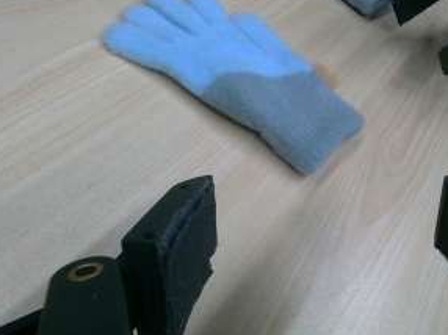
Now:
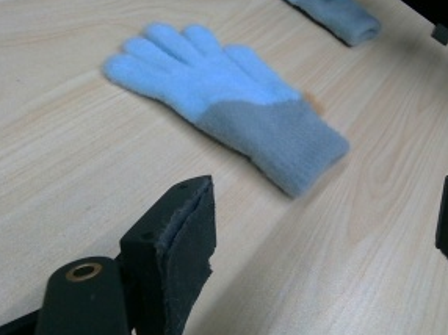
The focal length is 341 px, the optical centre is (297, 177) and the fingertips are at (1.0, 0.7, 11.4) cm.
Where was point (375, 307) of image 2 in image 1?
[390, 290]
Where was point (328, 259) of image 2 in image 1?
[341, 239]
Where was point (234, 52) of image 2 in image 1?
[241, 21]
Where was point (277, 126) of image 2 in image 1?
[288, 99]
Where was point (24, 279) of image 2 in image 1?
[23, 260]
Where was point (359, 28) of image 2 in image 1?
out of view
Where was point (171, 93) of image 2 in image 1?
[175, 64]
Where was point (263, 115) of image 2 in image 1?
[273, 87]
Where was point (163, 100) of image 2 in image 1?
[167, 72]
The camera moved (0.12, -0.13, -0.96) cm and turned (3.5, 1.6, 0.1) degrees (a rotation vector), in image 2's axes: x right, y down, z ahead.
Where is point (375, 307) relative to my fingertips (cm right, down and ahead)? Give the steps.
In image 1: (390, 290)
Lens distortion: small
With the camera's turn undone = (390, 290) rotated by (-3.5, -1.6, -0.1) degrees = (382, 313)
Shift in x = 382 − 375 = 7 px, too small to triangulate
Depth ≈ 16.1 cm
Right of the camera = (x − centre x) × depth ÷ focal length = (375 − 297) × 16.1 ÷ 341 = 3.7 cm
Down from the camera = (y − centre y) × depth ÷ focal length = (307 − 177) × 16.1 ÷ 341 = 6.1 cm
From the fingertips = (right, down, depth) − fingertips = (3.7, 6.1, 16.1) − (1.0, 0.7, 11.4) = (2.7, 5.4, 4.7) cm
Between the fingers? no
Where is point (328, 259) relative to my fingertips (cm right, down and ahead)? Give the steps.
In image 1: (341, 239)
Lens distortion: small
With the camera's turn undone = (341, 239) rotated by (-3.5, -1.6, -0.1) degrees = (332, 260)
Shift in x = 332 − 328 = 4 px, too small to triangulate
Depth ≈ 16.6 cm
Right of the camera = (x − centre x) × depth ÷ focal length = (328 − 297) × 16.6 ÷ 341 = 1.5 cm
Down from the camera = (y − centre y) × depth ÷ focal length = (259 − 177) × 16.6 ÷ 341 = 4.0 cm
From the fingertips = (right, down, depth) − fingertips = (1.5, 4.0, 16.6) − (1.0, 0.7, 11.4) = (0.5, 3.3, 5.2) cm
Between the fingers? no
